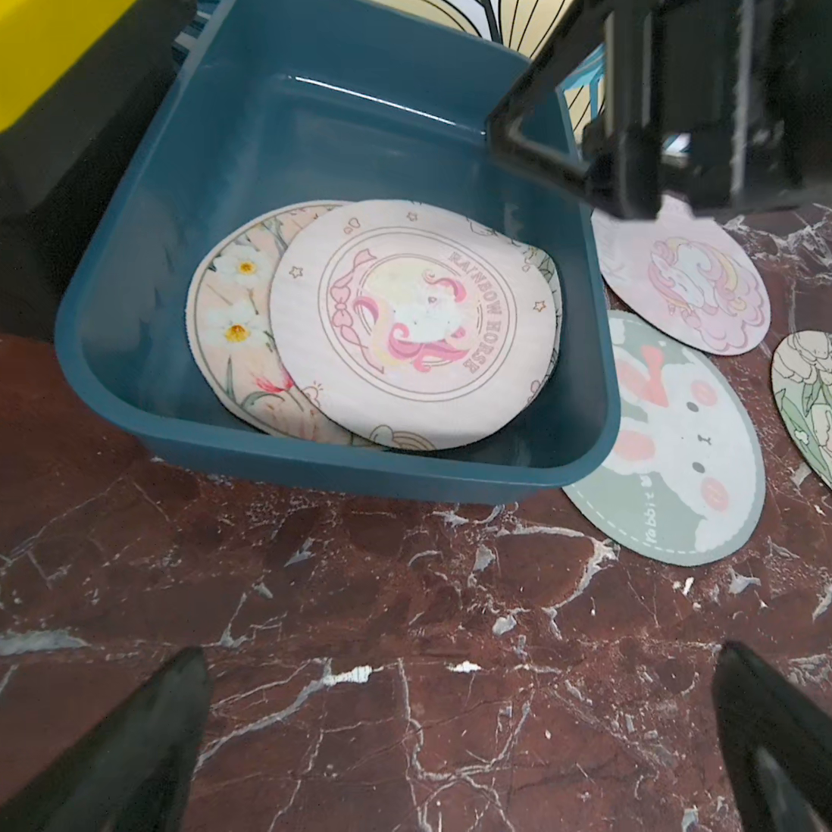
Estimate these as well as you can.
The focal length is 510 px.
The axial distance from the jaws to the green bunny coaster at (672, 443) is 23 cm.
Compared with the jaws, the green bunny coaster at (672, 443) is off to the right.
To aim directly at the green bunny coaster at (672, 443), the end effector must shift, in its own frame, down.
